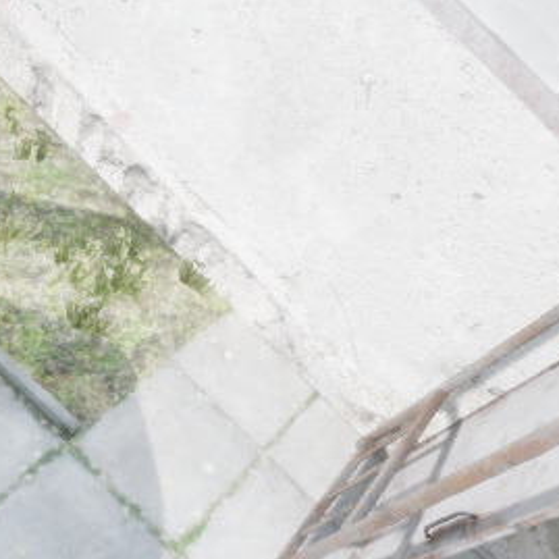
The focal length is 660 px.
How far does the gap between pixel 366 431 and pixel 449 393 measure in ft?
2.98

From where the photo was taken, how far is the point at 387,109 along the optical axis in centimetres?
392

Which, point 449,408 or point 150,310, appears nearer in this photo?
point 449,408

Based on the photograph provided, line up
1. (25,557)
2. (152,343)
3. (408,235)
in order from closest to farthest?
(25,557) → (408,235) → (152,343)

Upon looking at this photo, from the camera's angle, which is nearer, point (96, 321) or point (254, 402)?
point (96, 321)

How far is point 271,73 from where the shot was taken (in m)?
4.24

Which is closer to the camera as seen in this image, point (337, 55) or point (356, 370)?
point (337, 55)

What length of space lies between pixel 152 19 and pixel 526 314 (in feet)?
9.93

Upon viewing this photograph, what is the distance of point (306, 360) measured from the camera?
5.24 meters

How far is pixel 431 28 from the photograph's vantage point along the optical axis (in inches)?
141

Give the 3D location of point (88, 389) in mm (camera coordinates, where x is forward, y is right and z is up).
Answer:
(4440, -1297, -768)

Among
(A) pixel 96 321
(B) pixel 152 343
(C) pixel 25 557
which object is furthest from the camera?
(B) pixel 152 343

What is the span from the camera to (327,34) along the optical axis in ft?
12.9

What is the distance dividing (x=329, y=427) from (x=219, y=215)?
1.86 metres

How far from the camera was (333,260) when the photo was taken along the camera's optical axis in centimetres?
463

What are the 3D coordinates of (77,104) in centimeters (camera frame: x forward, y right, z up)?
(533, -156, 131)

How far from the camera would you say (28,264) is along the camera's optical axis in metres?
4.79

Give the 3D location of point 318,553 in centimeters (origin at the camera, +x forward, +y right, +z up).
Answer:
(362, 23, -157)

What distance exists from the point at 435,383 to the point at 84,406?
7.93ft

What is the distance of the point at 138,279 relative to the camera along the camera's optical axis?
486cm

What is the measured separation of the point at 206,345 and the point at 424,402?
1.70 metres

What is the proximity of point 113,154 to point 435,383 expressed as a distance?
3.03 metres

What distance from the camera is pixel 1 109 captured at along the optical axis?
5.50 meters
